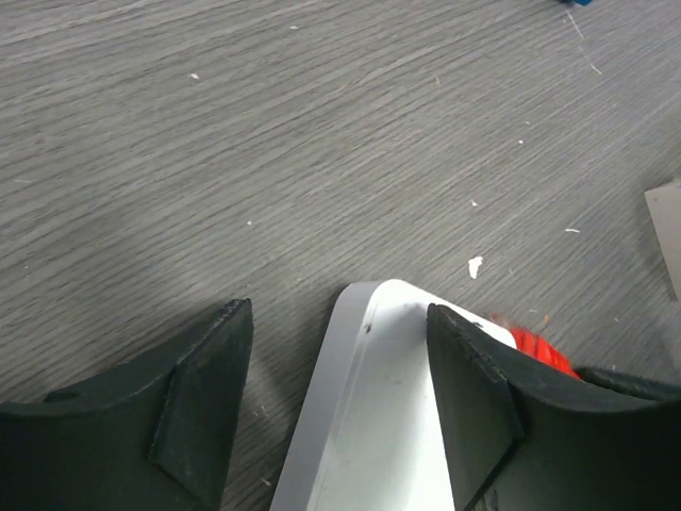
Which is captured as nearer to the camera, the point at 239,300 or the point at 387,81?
the point at 239,300

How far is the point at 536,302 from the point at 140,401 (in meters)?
0.181

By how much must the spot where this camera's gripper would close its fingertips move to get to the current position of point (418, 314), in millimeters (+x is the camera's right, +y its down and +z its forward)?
(27, 1, 3)

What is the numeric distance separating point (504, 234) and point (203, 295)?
13.2cm

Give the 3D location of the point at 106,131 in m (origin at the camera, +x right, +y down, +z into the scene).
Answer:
(-0.072, -0.038, 0.142)

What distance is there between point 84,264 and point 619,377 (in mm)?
215

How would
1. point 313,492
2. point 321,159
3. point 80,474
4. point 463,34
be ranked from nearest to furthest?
1. point 80,474
2. point 313,492
3. point 321,159
4. point 463,34

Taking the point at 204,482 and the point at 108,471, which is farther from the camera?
the point at 204,482

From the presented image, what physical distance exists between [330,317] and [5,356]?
9.6 cm

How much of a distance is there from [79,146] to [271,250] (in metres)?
0.066

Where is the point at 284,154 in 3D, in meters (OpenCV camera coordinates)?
(-0.020, -0.036, 0.165)

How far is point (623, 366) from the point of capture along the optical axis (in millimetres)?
226

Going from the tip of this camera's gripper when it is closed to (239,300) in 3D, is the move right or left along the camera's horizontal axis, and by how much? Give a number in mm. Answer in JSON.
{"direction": "left", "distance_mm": 31}

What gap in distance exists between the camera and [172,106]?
0.496ft

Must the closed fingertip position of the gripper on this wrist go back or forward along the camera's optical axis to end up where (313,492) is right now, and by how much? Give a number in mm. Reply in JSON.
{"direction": "back", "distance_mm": 21}

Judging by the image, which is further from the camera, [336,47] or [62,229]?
[336,47]

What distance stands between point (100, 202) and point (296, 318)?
0.234ft

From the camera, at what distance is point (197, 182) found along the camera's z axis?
0.496 feet

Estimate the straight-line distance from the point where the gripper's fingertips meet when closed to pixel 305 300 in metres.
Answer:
0.017

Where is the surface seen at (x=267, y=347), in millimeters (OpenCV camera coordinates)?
(-24, 31, 154)

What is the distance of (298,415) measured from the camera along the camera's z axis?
15.5 cm

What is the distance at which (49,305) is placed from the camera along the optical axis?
0.425ft

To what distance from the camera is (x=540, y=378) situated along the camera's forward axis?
0.274ft

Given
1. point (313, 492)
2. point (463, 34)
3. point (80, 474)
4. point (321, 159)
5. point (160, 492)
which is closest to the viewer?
point (80, 474)

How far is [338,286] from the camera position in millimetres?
167

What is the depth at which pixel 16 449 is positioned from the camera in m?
0.048

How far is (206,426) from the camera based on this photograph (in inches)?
4.08
